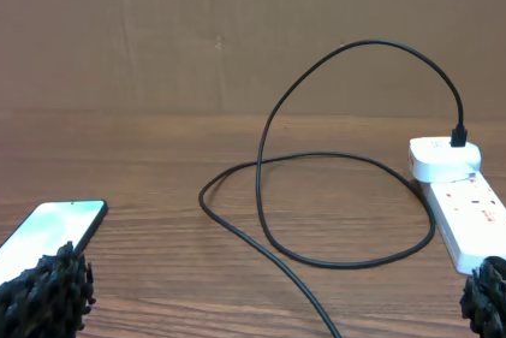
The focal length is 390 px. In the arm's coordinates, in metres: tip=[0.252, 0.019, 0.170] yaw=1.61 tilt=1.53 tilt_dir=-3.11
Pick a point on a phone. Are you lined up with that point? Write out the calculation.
Phone: pixel (64, 221)
Where the gripper would land if it went straight down: below the image
Gap right in the image ≈ -0.228 m
Gap up in the image ≈ 0.236 m
Image right, in the arm's axes = (cos(yaw), sin(yaw)) = (cos(1.61), sin(1.61)) = (-0.039, 0.999)
Image up, in the arm's axes = (-sin(yaw), cos(yaw)) = (-0.999, -0.039)
Move = gap right × image right + gap up × image up = -0.228 × (-0.039, 0.999) + 0.236 × (-0.999, -0.039) = (-0.227, -0.237) m
Goal = tip + move = (0.252, 0.019) + (-0.227, -0.237) = (0.025, -0.218) m
Length of the move = √((-0.227)² + (-0.237)²) = 0.328 m
Lined up (within 0.02 m)? 0.328 ≥ 0.02, so no
